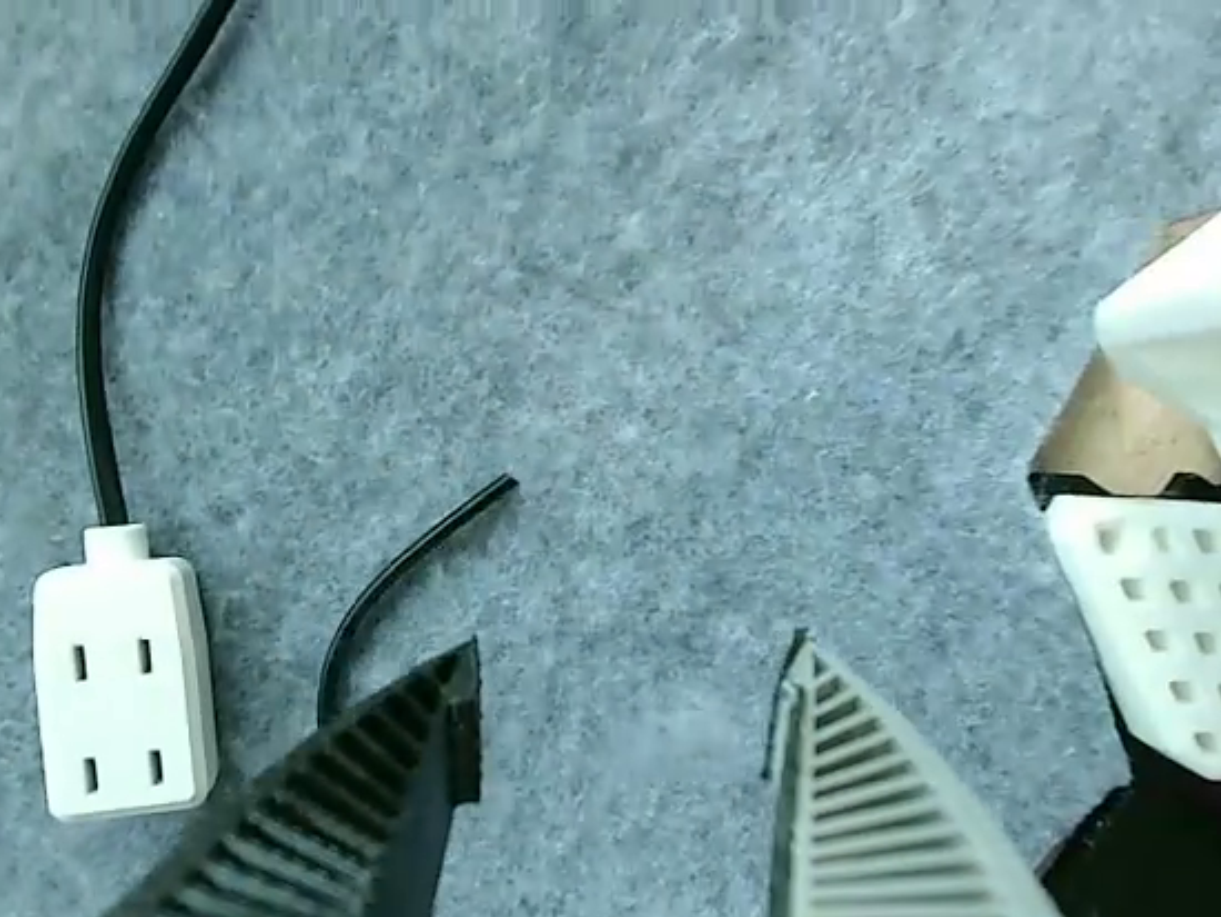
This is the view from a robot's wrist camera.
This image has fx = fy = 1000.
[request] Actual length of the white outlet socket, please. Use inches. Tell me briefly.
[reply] I'd say 2.2 inches.
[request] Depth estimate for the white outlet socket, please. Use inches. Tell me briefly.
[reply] The depth is 7.6 inches.
